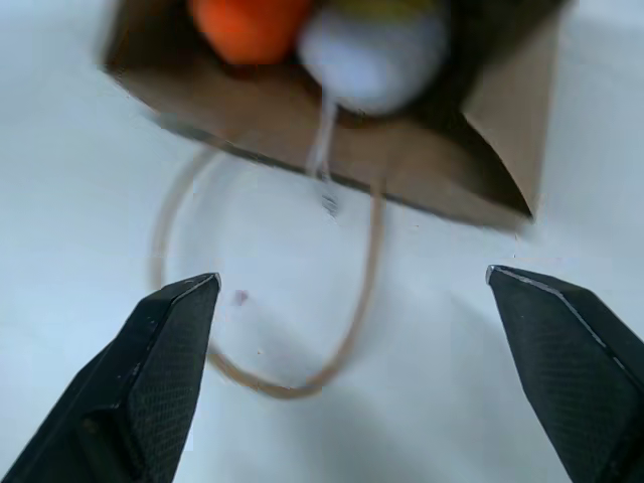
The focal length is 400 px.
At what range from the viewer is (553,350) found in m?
0.076

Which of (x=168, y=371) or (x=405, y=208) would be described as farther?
(x=405, y=208)

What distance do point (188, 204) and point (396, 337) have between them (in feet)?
0.346

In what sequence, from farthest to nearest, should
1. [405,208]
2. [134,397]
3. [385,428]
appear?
[405,208] > [385,428] > [134,397]

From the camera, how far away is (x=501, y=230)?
0.157 metres

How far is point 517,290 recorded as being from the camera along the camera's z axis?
3.51 inches

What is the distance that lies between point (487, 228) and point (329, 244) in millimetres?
64

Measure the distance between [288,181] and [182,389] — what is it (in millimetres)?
117

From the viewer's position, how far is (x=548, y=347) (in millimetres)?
77

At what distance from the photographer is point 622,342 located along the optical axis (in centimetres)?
6.3

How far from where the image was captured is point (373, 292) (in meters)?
0.147

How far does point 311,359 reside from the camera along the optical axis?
137 mm

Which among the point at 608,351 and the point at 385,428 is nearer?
the point at 608,351

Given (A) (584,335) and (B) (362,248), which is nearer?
(A) (584,335)

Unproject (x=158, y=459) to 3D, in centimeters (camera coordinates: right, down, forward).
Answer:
(-2.6, 3.6, 6.5)

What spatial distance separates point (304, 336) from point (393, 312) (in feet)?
0.109

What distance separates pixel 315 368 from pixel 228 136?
0.109 m

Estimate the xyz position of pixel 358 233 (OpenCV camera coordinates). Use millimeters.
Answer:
(17, -3, 161)

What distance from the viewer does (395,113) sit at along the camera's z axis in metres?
0.176

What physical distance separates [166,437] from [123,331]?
0.020m

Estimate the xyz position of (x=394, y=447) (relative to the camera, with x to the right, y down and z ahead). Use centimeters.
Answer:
(2.3, 6.1, 11.7)

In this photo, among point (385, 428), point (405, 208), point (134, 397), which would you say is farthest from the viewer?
point (405, 208)

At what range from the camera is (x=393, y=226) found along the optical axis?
0.162 metres
